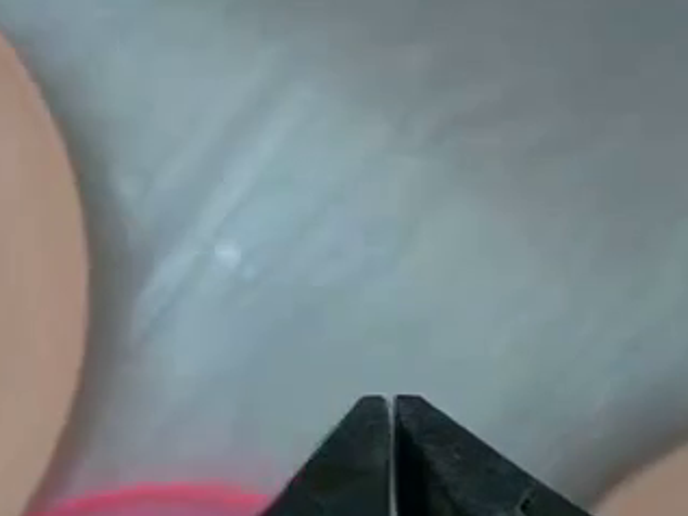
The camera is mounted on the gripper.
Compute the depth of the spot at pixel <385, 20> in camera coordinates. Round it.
around 0.21 m
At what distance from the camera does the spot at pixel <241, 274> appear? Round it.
around 0.20 m
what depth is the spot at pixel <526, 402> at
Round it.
around 0.21 m
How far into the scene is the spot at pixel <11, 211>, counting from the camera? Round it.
around 0.19 m
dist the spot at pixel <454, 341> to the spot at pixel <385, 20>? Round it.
around 0.10 m
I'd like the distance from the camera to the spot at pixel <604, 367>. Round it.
around 0.21 m
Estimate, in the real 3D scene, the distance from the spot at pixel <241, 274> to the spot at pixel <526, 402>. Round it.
around 0.09 m
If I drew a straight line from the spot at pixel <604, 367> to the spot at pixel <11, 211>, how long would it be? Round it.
around 0.18 m
